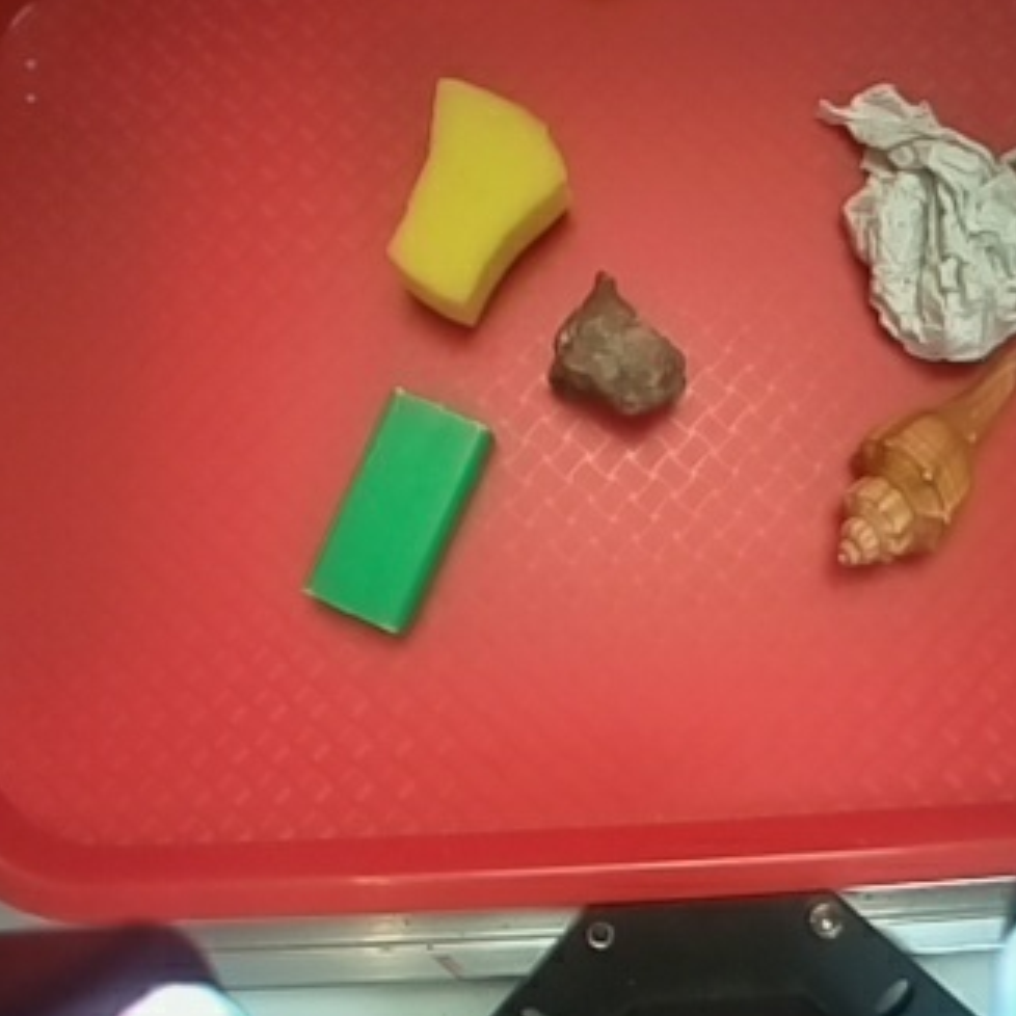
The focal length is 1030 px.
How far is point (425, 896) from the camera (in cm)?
26.6
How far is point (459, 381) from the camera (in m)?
0.29
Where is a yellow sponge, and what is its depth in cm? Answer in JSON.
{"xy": [490, 191], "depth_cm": 27.0}
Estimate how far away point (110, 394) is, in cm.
28.6
